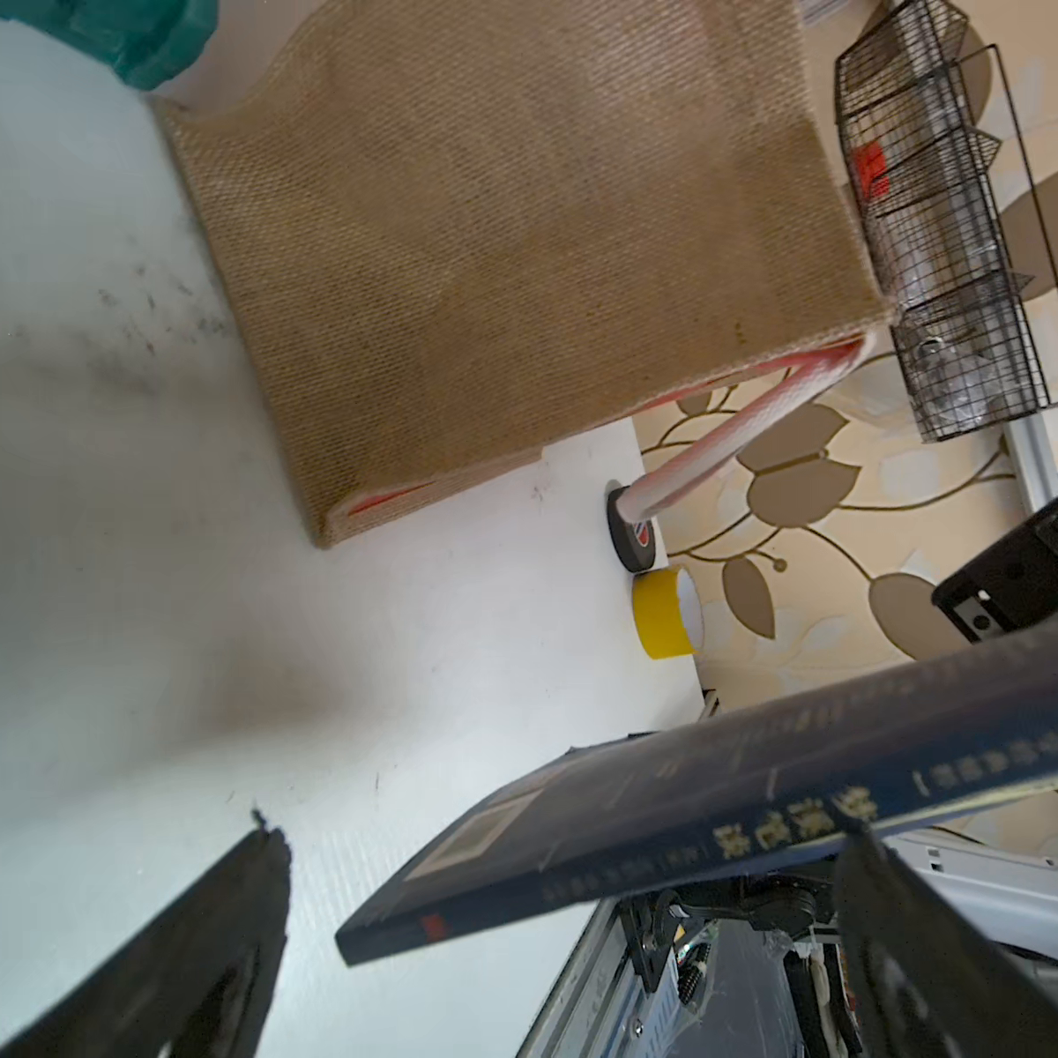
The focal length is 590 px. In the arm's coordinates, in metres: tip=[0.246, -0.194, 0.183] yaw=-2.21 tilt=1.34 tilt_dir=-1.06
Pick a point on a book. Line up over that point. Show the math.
Book: pixel (819, 779)
Going straight down, the gripper lands at: (37, 914)
Error right in the image ≈ 0.015 m
Error up in the image ≈ 0.010 m
Image right, in the arm's axes = (cos(yaw), sin(yaw)) = (cos(-2.21), sin(-2.21)) = (-0.597, -0.803)
Image up, in the arm's axes = (-sin(yaw), cos(yaw)) = (0.803, -0.597)
Move = error right * image right + error up * image up = 0.015 * (-0.597, -0.803) + 0.010 * (0.803, -0.597) = (-0.001, -0.018) m
Target = tip + move = (0.246, -0.194) + (-0.001, -0.018) = (0.245, -0.212) m
Length of the move = sqrt((-0.001)^2 + (-0.018)^2) = 0.018 m
Lined up before moving (within 0.02 m)? 0.018 < 0.02, so yes
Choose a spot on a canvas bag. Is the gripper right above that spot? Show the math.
Canvas bag: pixel (526, 275)
Going straight down, the gripper lands at: (37, 914)
Error right in the image ≈ 0.021 m
Error up in the image ≈ 0.205 m
Image right, in the arm's axes = (cos(yaw), sin(yaw)) = (cos(-2.21), sin(-2.21)) = (-0.597, -0.803)
Image up, in the arm's axes = (-sin(yaw), cos(yaw)) = (0.803, -0.597)
Move = error right * image right + error up * image up = 0.021 * (-0.597, -0.803) + 0.205 * (0.803, -0.597) = (0.152, -0.139) m
Target = tip + move = (0.246, -0.194) + (0.152, -0.139) = (0.398, -0.333) m
Length of the move = sqrt(0.152^2 + (-0.139)^2) = 0.206 m
Lined up (within 0.02 m)? 0.206 >= 0.02, so no
